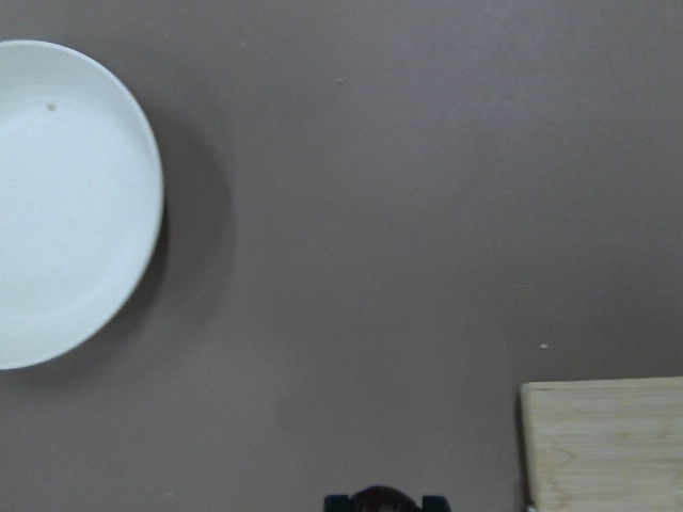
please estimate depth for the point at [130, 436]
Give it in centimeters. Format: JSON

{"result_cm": 30.1}

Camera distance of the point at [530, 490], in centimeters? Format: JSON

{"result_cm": 26.5}

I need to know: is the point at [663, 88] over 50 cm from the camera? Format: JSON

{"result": false}

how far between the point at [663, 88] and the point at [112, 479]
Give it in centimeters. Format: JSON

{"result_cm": 39.7}

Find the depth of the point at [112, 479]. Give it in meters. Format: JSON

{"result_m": 0.300}

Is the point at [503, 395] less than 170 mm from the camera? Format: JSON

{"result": false}

